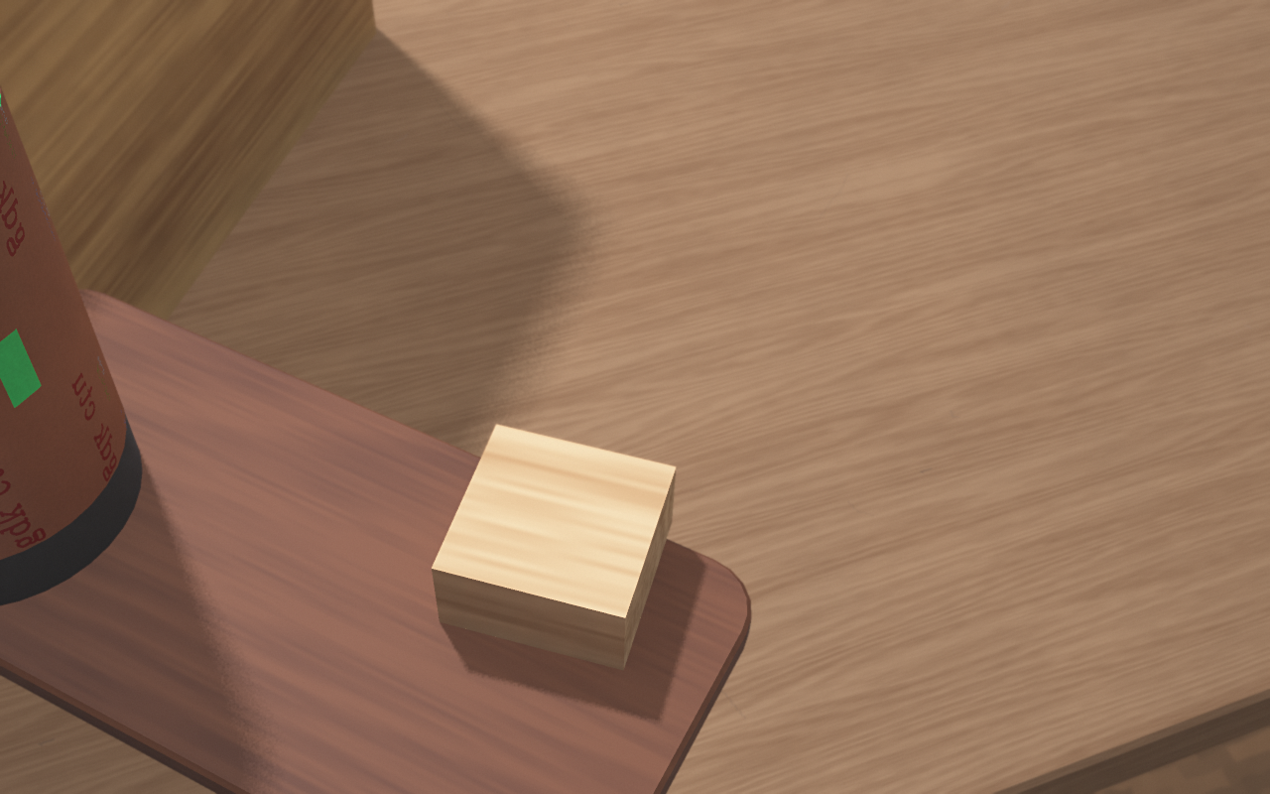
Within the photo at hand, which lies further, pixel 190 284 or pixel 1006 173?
pixel 1006 173

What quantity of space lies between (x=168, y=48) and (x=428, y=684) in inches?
11.96

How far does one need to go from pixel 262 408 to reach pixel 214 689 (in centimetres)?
7.3

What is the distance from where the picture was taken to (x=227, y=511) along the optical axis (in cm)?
31.4

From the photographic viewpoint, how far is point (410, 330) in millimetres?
545

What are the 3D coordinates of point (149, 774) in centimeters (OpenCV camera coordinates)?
(-14.4, 11.2, 42.6)

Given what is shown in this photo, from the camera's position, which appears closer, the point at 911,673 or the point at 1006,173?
the point at 911,673

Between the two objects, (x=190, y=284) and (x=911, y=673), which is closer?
(x=911, y=673)

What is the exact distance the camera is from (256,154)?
0.583 meters

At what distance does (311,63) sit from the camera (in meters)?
0.610

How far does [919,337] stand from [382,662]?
1.027 feet

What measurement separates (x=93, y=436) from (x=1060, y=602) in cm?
31.5

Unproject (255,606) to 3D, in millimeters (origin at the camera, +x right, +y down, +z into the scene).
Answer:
(-79, 44, 299)

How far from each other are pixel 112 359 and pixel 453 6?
15.17 inches

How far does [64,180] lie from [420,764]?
27.2cm

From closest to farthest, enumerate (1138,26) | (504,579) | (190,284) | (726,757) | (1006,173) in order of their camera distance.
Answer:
(504,579) → (726,757) → (190,284) → (1006,173) → (1138,26)

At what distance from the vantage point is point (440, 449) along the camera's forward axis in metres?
0.327

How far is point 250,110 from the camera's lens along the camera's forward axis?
1.867 ft

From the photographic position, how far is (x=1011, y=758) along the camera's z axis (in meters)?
0.436

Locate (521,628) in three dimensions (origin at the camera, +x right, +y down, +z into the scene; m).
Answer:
(-0.023, 0.047, 0.290)

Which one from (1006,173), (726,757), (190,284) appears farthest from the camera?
(1006,173)

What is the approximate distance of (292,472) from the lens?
0.322 meters

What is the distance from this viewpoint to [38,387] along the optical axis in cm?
26.8
